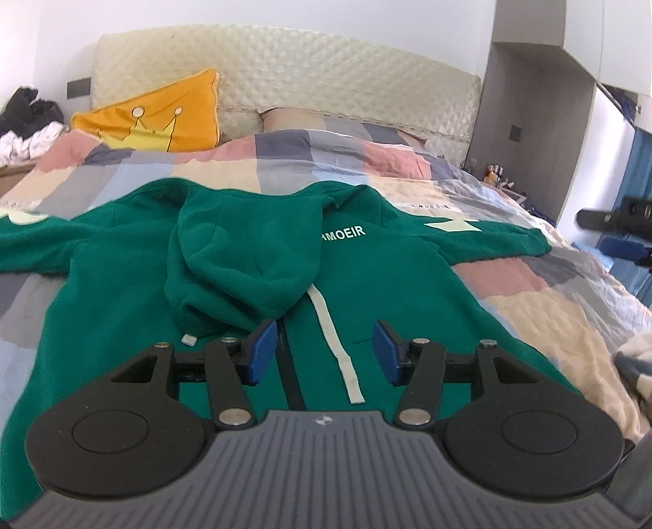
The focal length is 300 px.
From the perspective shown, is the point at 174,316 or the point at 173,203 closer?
the point at 174,316

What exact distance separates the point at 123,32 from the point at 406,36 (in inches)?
48.73

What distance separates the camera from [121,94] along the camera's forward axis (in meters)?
0.897

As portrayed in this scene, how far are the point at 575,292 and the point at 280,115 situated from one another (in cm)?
106.6

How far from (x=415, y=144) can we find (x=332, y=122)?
0.366 m

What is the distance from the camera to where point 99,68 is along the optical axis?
816 mm

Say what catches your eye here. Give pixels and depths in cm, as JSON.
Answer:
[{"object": "checked quilt", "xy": [509, 285], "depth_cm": 48.7}]

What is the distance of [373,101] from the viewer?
114.0 cm

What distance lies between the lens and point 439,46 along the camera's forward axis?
110.9 centimetres

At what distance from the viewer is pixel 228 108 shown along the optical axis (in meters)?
1.038

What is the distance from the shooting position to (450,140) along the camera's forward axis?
1286 millimetres

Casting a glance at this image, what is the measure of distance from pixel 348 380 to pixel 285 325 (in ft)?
0.286

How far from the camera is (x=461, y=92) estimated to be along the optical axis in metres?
1.184

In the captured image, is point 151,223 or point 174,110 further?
point 174,110

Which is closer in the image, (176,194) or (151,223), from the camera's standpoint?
(151,223)

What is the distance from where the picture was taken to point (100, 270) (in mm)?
287

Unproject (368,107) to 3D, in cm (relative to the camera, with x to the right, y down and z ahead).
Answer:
(17.8, -61.4, 114.8)

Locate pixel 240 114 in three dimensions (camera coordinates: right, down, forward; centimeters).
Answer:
(-32.9, -54.4, 105.7)
